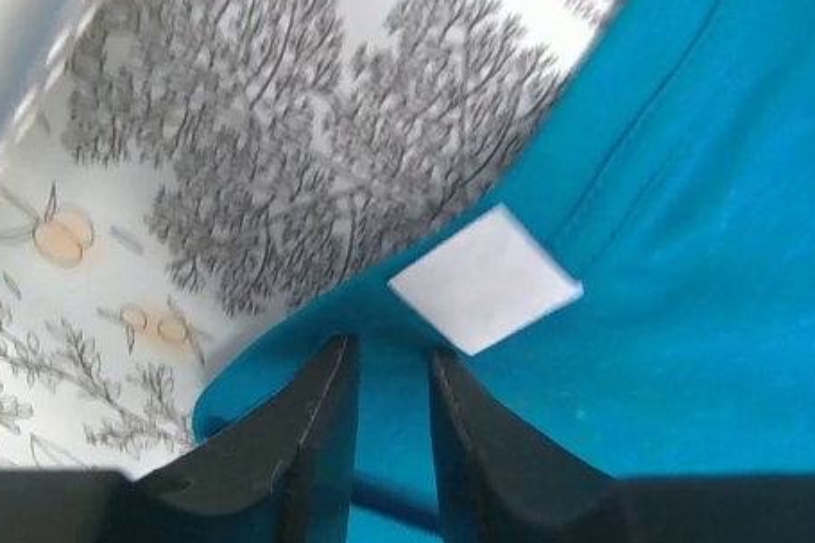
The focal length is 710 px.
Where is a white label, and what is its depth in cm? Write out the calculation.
Location: (489, 282)
Endpoints: (431, 324), (542, 248)
Size in the image = sqrt((542 - 431)^2 + (324 - 248)^2) = 135 px
Actual size: about 2.7 cm
Distance from the camera = focal length * actual size / size in the image = 710 * 2.7 / 135 = 14.2 cm
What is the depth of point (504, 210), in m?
0.130
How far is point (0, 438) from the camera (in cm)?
17.9
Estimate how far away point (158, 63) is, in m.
0.127
